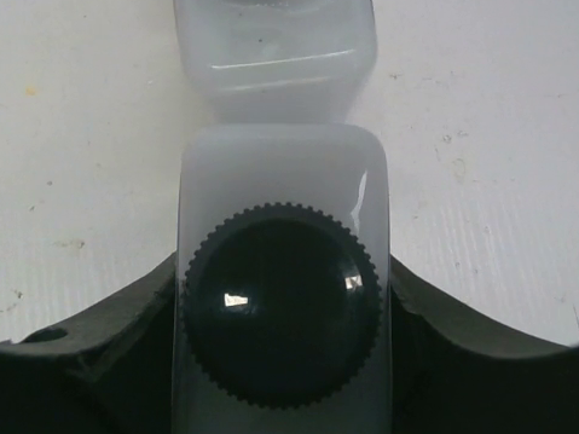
Could you check if the spot at pixel (173, 166) is closer to the camera than 0.5 m? Yes or no? -> yes
Need depth of the spot at pixel (108, 273) from the camera. In meters, please. Use a full sentence. -> The photo places the spot at pixel (108, 273) at a depth of 0.26 m.
Find a white bottle and give the pixel. -> (284, 172)
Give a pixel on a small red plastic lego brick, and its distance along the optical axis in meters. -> I can't find the small red plastic lego brick in this picture.
